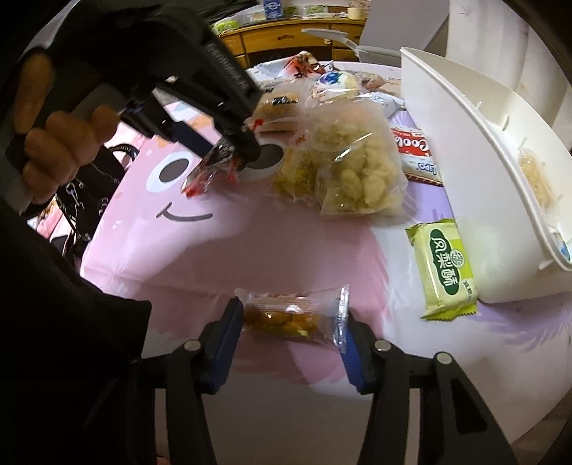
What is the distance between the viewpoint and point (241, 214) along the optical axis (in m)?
0.176

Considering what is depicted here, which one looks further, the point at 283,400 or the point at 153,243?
the point at 153,243

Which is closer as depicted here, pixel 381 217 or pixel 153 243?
pixel 381 217

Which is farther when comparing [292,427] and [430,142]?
[430,142]

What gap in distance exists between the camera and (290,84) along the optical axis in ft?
0.672

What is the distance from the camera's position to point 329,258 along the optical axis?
0.483ft

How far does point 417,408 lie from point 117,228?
0.328 meters

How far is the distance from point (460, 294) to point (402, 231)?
0.213ft

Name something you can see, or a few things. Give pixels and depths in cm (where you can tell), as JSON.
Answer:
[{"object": "orange snack packet", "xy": [286, 318], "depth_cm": 11.4}, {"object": "worktop", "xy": [250, 243], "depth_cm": 16.2}, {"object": "white tray", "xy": [476, 143]}]

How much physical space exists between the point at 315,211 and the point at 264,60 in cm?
160.1

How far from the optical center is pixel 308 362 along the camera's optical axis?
0.119 meters

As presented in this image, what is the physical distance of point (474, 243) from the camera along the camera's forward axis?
0.109 metres

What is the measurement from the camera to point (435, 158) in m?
0.164

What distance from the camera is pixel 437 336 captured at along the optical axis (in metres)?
0.110

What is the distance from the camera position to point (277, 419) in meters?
0.104

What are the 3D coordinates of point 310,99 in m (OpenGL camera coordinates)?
(0.027, 0.167, -0.208)

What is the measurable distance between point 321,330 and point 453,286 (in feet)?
0.291

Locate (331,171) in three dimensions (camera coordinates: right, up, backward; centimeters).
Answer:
(3.1, 5.2, -14.4)
